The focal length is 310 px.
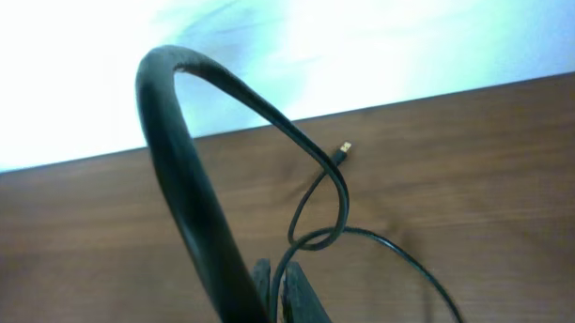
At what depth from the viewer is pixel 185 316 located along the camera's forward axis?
1.195 feet

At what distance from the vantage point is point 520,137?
31.9cm

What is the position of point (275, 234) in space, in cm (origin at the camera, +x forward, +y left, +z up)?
(36.4, 1.4, -8.7)

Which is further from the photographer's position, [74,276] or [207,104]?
[74,276]

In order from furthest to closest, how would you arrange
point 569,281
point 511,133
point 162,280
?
point 162,280, point 511,133, point 569,281

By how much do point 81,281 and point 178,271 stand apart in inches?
6.43

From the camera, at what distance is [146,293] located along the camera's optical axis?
390 millimetres

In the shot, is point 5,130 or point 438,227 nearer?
point 438,227

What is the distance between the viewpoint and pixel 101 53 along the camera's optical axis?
27.5 cm

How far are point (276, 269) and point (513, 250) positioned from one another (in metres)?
0.235

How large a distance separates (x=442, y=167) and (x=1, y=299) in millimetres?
657

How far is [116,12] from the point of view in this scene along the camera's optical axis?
0.234 meters

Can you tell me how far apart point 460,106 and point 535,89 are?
0.240 feet

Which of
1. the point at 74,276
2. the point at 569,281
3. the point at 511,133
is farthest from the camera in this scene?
the point at 74,276

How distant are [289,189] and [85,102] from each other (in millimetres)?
261

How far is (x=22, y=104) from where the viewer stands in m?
0.347

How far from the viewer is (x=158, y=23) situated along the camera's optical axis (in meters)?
0.244

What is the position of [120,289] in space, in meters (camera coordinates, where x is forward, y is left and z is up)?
(0.402, 0.225, -0.173)

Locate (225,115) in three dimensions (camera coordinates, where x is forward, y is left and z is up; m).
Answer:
(0.394, 0.080, 0.059)

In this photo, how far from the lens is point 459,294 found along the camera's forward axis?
29.2cm

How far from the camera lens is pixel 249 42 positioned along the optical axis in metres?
0.271

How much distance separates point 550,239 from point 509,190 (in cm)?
5.4

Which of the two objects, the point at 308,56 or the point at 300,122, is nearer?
the point at 308,56
